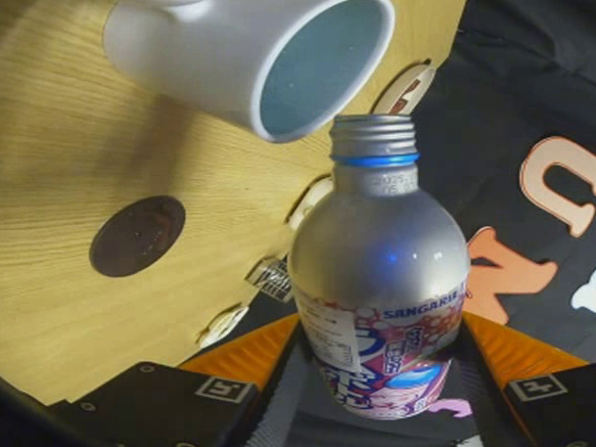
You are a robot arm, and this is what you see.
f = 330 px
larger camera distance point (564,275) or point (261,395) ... point (564,275)
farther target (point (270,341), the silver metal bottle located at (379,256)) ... point (270,341)
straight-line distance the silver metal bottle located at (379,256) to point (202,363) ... 79 millimeters
